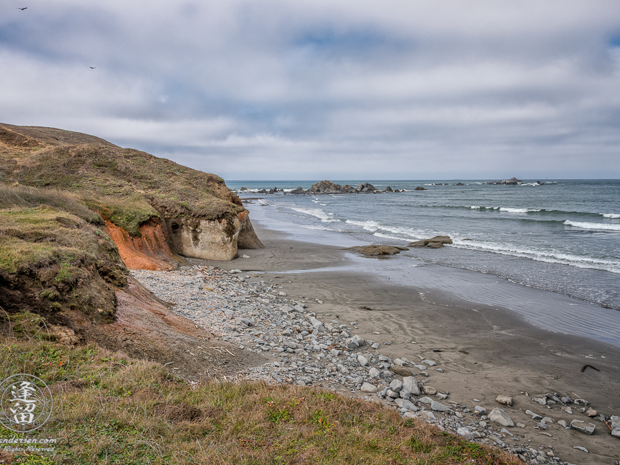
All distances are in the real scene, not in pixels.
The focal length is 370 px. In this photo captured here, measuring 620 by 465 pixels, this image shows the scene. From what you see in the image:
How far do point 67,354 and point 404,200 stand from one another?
73795 millimetres

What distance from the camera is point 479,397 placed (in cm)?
689

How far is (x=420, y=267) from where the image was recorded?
731 inches

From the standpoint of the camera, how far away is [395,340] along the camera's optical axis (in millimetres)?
9409

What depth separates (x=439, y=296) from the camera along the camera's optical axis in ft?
44.4

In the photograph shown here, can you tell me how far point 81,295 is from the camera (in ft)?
20.9

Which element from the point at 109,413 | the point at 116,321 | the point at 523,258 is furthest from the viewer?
the point at 523,258

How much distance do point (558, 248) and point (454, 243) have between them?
244 inches

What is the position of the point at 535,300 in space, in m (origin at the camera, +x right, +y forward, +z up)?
(8.18, 13.15, -2.47)

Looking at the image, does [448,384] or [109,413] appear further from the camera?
[448,384]

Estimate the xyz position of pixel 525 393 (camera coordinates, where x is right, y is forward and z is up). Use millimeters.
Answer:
(4205, 7079, -3130)

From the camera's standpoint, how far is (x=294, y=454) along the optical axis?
411cm

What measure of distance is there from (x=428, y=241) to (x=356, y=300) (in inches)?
542

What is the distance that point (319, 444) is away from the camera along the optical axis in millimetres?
4321

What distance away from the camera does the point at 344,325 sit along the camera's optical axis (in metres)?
10.3

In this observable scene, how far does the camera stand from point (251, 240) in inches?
846

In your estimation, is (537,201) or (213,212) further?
(537,201)

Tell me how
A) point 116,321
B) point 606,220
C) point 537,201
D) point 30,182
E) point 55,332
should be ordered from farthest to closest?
point 537,201
point 606,220
point 30,182
point 116,321
point 55,332

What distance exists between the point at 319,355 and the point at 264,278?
24.7 ft

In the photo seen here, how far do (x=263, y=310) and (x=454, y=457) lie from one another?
7103 millimetres

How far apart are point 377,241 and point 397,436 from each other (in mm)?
23141

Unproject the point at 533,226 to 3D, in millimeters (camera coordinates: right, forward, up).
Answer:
(20892, 33883, 554)

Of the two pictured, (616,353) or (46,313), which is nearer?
(46,313)
